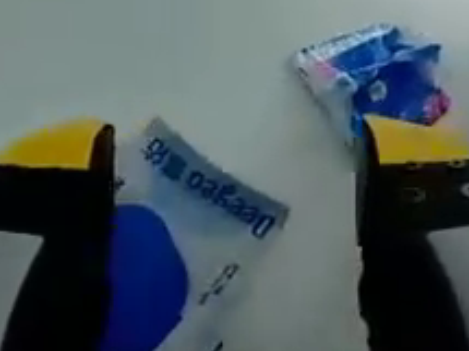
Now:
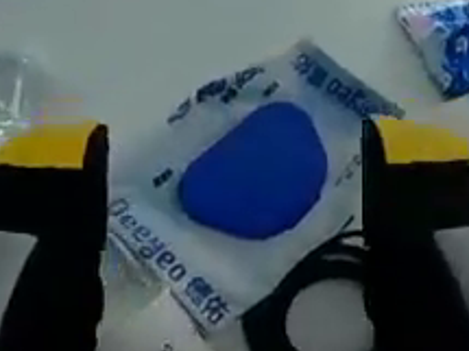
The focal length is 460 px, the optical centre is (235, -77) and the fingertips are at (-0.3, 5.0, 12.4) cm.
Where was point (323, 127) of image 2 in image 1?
[182, 232]
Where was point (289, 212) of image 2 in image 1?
[143, 337]
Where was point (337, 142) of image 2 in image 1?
[200, 249]
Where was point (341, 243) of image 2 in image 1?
out of view
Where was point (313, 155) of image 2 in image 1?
[169, 268]
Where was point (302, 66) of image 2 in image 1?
[154, 155]
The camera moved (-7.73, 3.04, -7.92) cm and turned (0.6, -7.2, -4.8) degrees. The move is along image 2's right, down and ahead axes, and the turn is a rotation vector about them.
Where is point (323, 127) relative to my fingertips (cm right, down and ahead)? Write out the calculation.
In image 1: (182, 232)
Lens distortion: too large to triangulate
Depth by eye: about 29.4 cm
Right of the camera: about 6.2 cm
Down from the camera: about 14.2 cm
From the fingertips = (right, down, depth) - fingertips = (6.2, 14.2, 29.4) - (-0.3, 5.0, 12.4) = (6.5, 9.2, 17.0) cm
Between the fingers? no
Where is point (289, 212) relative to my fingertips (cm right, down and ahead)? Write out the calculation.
In image 1: (143, 337)
Lens distortion: too large to triangulate
Depth by eye: about 23.6 cm
Right of the camera: about 3.2 cm
Down from the camera: about 17.4 cm
From the fingertips = (right, down, depth) - fingertips = (3.2, 17.4, 23.6) - (-0.3, 5.0, 12.4) = (3.5, 12.4, 11.2) cm
Between the fingers? no
